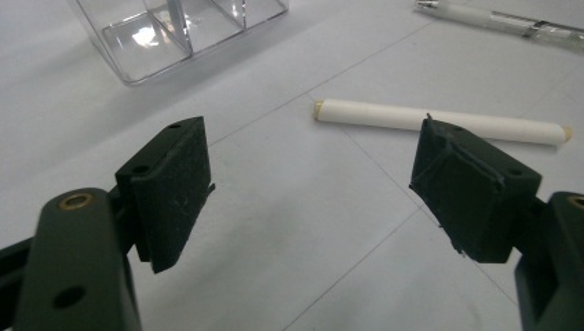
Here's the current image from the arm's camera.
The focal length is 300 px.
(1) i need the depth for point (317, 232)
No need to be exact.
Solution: ~0.14 m
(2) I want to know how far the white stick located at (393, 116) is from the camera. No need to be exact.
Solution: ~0.17 m
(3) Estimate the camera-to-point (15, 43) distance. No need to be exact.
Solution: ~0.18 m
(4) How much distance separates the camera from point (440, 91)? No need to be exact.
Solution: ~0.19 m
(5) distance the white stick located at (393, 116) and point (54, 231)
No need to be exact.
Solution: ~0.15 m
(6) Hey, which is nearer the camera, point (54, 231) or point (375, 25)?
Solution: point (54, 231)
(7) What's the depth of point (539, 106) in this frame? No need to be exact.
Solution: ~0.19 m
